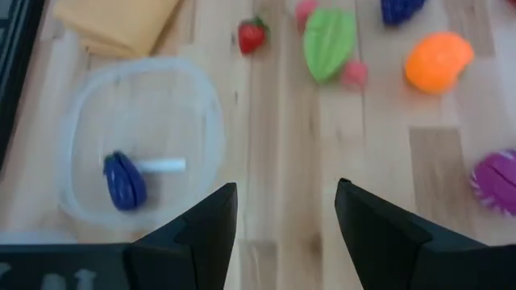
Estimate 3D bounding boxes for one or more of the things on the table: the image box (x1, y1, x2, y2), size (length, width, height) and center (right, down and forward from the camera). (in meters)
orange toy fruit: [405, 32, 474, 94]; [0.045, 0.042, 0.049]; [0.165, -0.073, 0.246] m
green toy leaf: [303, 8, 356, 83]; [0.071, 0.050, 0.040]; [0.072, -0.100, 0.275] m
red toy strawberry: [238, 17, 268, 55]; [0.036, 0.024, 0.029]; [-0.006, -0.123, 0.300] m

